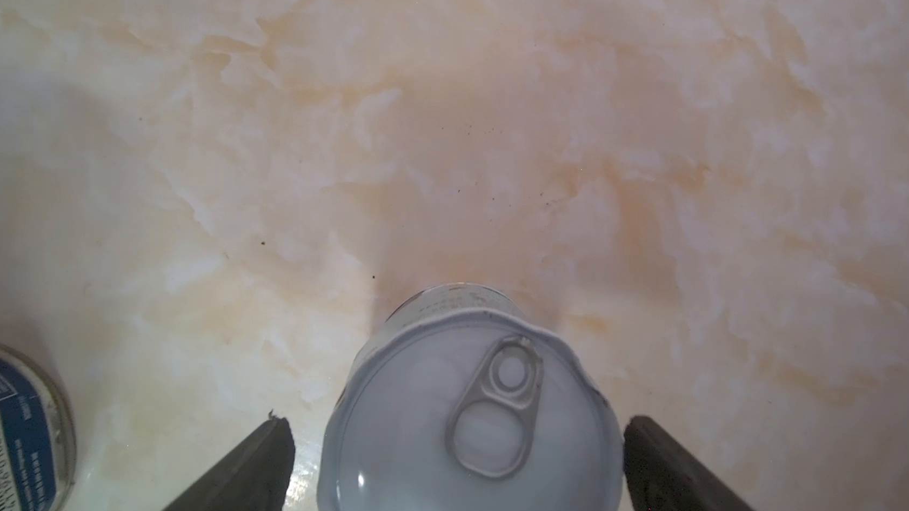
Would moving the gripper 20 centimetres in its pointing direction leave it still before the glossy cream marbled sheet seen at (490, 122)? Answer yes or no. no
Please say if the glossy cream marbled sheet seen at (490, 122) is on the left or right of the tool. right
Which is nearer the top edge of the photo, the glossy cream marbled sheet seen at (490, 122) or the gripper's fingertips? the glossy cream marbled sheet seen at (490, 122)
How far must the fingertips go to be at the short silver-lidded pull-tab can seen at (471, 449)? about 0.8 centimetres
